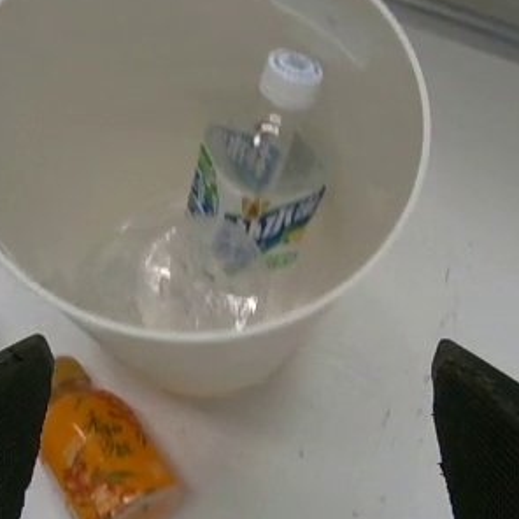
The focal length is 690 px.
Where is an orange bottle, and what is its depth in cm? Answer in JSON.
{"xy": [121, 488], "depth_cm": 38.7}
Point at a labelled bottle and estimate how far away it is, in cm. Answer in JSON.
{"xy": [258, 172], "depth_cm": 36.3}
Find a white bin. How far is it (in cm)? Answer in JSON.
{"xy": [102, 62], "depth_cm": 34.4}
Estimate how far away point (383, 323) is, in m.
0.51
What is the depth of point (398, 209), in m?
0.28
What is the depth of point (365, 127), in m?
0.34
